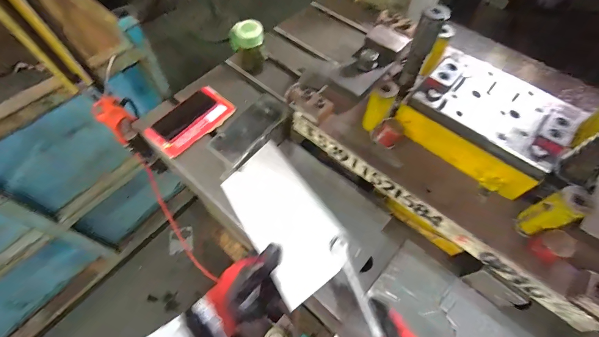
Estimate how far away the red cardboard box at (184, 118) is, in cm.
71.8
